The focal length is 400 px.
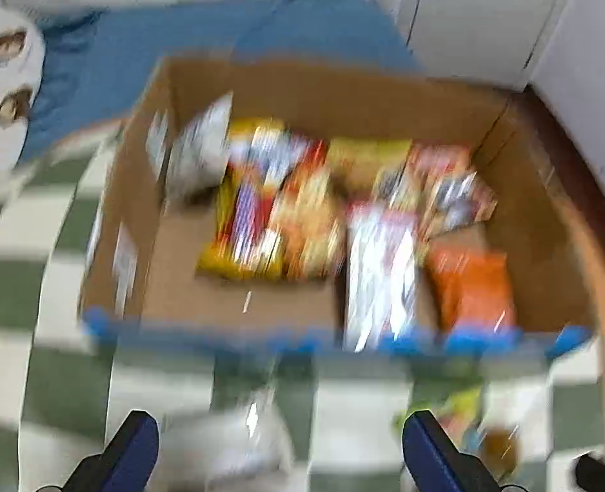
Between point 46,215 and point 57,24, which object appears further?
point 57,24

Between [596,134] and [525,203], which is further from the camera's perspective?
[596,134]

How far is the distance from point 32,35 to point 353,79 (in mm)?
1344

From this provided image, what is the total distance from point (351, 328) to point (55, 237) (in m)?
0.275

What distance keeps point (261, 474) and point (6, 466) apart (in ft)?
0.707

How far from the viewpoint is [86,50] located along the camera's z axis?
3.615 ft

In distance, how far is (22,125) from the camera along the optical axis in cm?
89.6

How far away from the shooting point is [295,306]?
31.6 centimetres

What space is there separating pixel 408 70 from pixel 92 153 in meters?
1.022

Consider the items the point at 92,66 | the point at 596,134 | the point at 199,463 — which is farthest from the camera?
the point at 596,134

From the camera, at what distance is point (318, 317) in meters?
0.314

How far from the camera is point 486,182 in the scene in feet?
1.272

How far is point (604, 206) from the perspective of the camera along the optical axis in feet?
5.363

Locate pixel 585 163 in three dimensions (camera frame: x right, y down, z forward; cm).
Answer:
(153.1, -51.4, 172.3)

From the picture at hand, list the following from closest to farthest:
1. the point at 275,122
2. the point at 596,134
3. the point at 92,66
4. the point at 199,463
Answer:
the point at 199,463 < the point at 275,122 < the point at 92,66 < the point at 596,134

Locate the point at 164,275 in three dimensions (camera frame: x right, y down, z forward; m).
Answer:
(-0.115, 0.023, 0.315)

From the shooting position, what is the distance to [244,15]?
122.7 cm

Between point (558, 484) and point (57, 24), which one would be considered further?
point (57, 24)

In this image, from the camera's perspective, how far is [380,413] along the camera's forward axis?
29.0 centimetres

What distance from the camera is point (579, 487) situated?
0.126 m

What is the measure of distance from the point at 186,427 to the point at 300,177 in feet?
0.737

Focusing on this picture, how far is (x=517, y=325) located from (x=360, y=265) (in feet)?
0.515

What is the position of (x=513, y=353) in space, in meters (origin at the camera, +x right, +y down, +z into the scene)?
(0.136, 0.064, 0.221)
